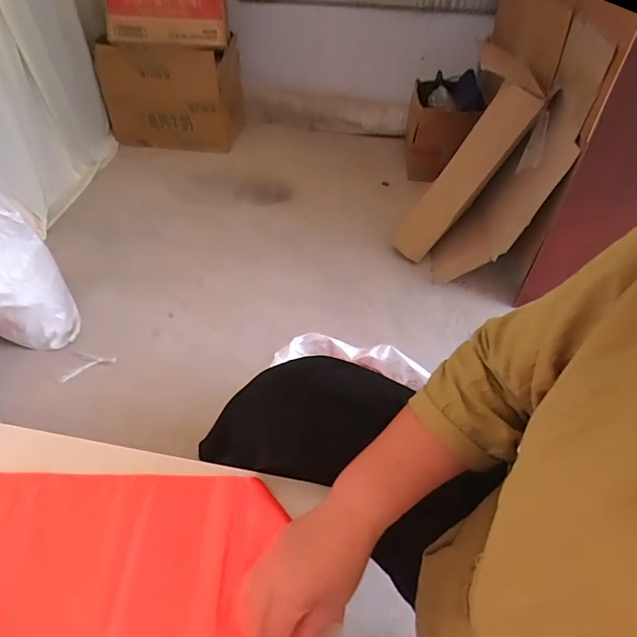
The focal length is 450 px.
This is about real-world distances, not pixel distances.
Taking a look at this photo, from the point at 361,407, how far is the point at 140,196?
130.1 centimetres

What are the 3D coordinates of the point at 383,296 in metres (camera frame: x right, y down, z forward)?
(0.199, -0.066, 1.372)

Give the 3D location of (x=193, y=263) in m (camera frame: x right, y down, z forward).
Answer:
(-0.383, -0.167, 1.368)

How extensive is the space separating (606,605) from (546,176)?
41.53 inches

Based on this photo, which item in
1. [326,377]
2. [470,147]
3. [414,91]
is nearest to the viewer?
[326,377]

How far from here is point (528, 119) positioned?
1079 mm

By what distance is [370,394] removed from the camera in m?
0.581

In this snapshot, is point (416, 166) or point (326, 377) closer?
point (326, 377)

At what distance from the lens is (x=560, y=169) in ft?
3.531

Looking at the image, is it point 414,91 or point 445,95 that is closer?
point 445,95

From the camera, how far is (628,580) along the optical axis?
0.238 meters

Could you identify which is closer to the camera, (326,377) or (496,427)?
(496,427)

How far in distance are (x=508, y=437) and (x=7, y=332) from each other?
119.8 cm

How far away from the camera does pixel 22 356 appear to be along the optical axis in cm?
113.3

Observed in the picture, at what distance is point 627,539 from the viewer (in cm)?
23.9

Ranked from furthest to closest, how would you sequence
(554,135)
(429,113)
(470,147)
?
(429,113), (470,147), (554,135)

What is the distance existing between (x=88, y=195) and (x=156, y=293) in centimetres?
59.9

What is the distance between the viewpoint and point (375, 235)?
79.72 inches

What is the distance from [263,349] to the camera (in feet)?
4.268

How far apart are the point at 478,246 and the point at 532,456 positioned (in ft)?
3.494

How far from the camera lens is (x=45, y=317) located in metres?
1.138

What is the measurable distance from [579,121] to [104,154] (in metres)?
1.735

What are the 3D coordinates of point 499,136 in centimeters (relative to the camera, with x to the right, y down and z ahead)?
(45.1, -45.4, 111.8)
